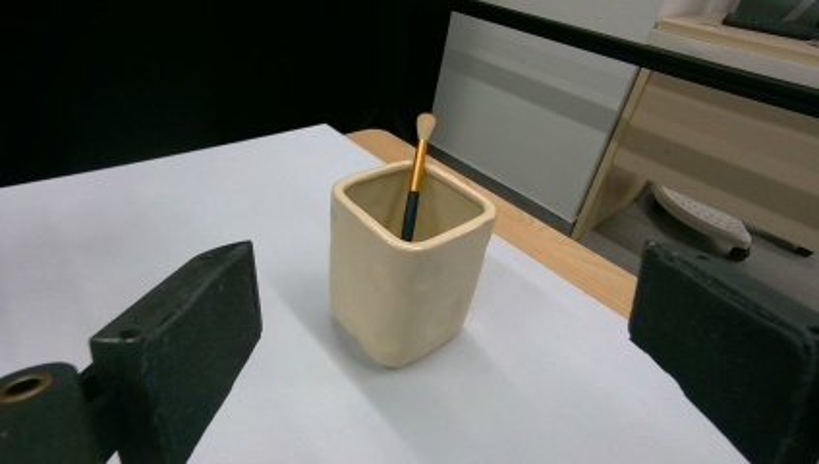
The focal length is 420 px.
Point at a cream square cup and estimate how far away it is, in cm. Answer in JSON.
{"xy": [402, 283], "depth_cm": 22.4}
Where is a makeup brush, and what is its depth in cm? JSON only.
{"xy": [425, 122], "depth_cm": 27.6}
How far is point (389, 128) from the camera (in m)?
1.530
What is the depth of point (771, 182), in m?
1.073
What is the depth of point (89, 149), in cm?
93.3
